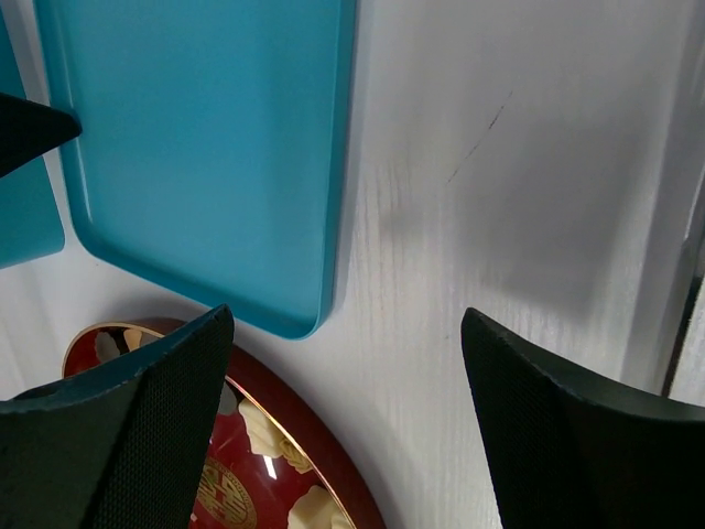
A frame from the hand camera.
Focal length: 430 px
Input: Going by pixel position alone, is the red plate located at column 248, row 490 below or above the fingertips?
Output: The red plate located at column 248, row 490 appears below the fingertips in the image.
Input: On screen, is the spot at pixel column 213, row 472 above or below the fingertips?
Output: The spot at pixel column 213, row 472 appears below the fingertips in the photo.
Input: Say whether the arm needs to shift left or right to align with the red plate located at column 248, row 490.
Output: Easy: left.
